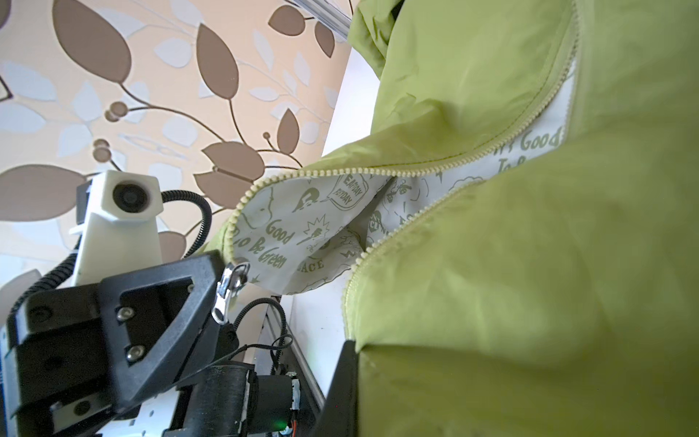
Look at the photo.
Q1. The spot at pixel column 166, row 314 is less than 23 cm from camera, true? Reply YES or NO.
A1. YES.

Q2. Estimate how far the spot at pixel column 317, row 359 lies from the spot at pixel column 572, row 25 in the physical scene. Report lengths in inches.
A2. 17.0 in.

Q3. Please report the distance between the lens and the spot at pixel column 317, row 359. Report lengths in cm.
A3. 36.1 cm.

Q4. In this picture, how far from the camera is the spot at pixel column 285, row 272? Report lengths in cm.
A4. 24.2 cm.

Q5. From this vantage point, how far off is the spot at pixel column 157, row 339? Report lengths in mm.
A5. 153 mm.

